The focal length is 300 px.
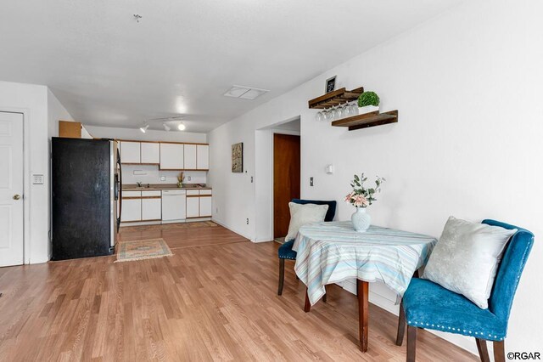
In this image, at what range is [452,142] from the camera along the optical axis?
2.22 meters

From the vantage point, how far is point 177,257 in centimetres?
442

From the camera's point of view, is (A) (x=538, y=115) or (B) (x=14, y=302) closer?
(A) (x=538, y=115)

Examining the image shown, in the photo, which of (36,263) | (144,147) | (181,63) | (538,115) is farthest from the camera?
(144,147)

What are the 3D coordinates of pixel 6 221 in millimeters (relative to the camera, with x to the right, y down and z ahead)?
(-3451, 525, 3951)

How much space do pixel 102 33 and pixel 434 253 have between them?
3037 millimetres

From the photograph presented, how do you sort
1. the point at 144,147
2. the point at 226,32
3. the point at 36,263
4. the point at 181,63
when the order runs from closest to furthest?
1. the point at 226,32
2. the point at 181,63
3. the point at 36,263
4. the point at 144,147

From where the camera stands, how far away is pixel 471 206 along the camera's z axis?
210 cm

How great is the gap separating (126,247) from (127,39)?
345cm

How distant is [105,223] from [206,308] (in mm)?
2592

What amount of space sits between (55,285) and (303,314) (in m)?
2.67

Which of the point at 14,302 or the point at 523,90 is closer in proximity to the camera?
the point at 523,90

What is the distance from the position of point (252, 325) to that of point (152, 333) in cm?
75

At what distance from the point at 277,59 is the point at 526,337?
2.95 metres

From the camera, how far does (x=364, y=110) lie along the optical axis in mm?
2779

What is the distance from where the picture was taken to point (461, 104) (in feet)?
7.13

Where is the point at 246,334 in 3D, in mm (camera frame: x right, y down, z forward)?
(-187, 1142, 2264)

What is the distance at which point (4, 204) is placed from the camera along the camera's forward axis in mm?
3943

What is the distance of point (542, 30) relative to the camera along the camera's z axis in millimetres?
1753

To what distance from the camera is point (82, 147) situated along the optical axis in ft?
14.3

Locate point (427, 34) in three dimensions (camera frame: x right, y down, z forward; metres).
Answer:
(1.23, -1.16, 2.40)

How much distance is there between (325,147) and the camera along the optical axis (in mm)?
3549

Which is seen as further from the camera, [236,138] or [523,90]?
[236,138]
